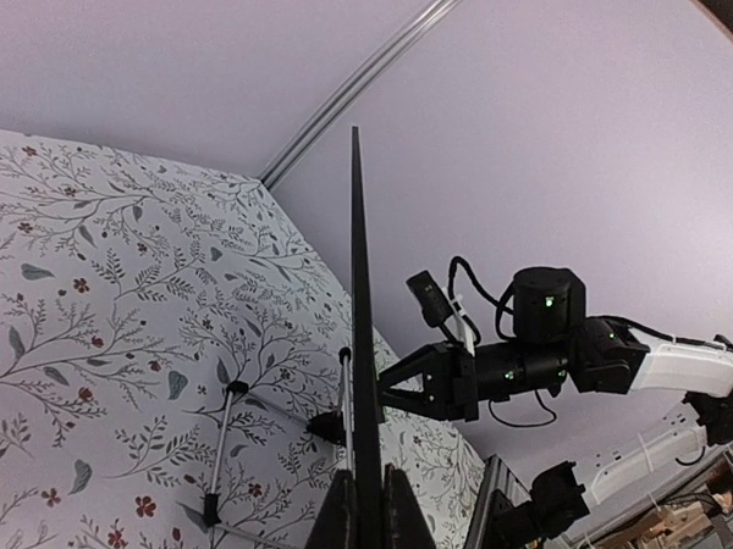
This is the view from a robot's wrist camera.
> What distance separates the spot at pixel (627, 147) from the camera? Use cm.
61.0 cm
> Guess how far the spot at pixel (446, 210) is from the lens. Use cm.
74.0 cm
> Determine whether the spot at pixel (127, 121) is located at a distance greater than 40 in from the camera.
no
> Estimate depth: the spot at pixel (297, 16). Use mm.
541 mm
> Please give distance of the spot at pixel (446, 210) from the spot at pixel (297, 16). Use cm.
42.0 cm
